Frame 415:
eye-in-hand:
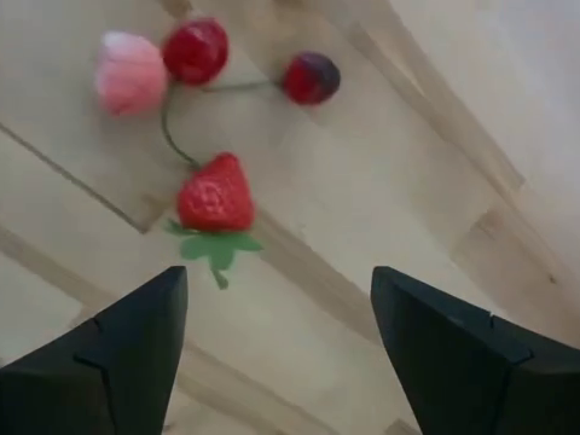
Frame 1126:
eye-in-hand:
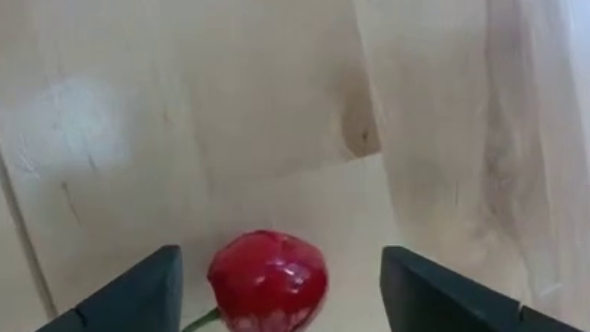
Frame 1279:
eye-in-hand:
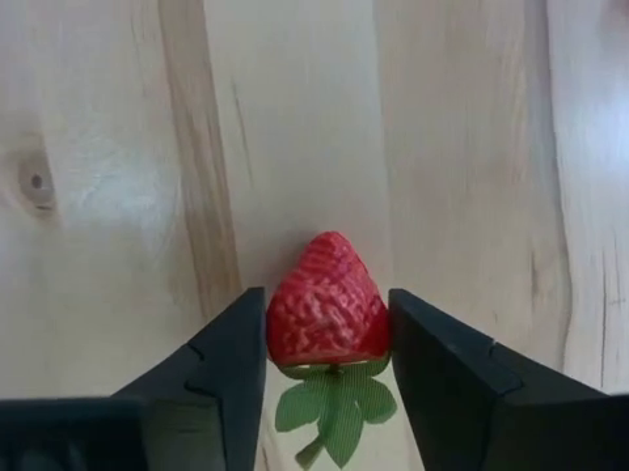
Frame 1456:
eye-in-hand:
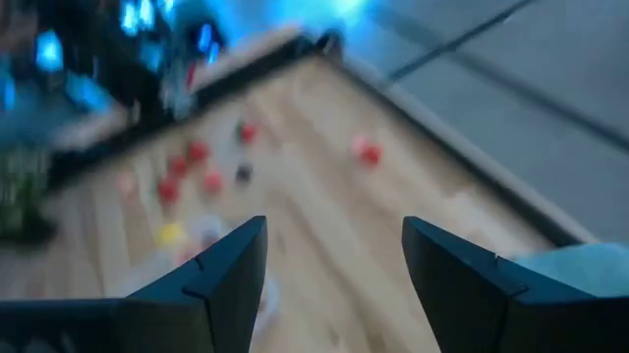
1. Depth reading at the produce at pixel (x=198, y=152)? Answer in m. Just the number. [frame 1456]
0.598
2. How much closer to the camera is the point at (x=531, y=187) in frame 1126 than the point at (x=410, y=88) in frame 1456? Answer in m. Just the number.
1.704
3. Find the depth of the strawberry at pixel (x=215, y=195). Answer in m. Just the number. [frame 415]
0.155
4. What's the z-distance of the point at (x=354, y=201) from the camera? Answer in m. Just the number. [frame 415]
0.191
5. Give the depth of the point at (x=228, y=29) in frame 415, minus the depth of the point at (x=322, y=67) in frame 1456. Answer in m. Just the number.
-0.532
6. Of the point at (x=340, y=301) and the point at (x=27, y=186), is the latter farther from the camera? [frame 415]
No
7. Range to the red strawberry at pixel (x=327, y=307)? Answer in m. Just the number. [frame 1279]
0.094
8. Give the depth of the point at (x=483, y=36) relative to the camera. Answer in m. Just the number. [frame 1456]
1.958
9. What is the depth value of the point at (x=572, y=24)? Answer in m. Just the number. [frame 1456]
1.837
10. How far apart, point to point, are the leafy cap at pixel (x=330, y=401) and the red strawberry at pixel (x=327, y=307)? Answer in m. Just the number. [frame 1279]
0.026
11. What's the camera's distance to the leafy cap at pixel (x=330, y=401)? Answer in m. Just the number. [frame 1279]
0.103
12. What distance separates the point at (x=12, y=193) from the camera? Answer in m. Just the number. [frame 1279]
0.103
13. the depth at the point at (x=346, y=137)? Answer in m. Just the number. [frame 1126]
0.118
